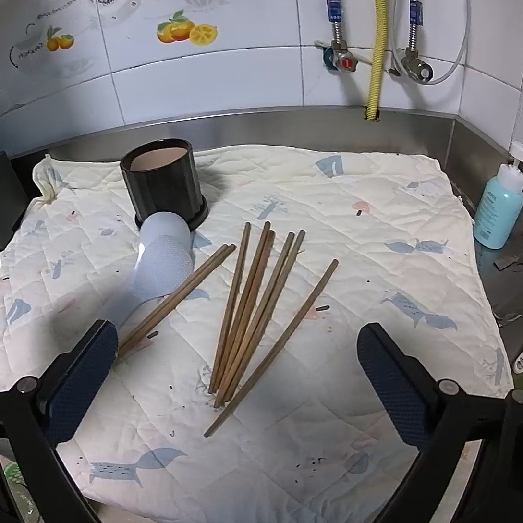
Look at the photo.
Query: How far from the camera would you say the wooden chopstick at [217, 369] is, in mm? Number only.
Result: 252
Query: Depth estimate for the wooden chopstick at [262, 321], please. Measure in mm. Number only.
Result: 287
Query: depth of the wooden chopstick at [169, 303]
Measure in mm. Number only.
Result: 317
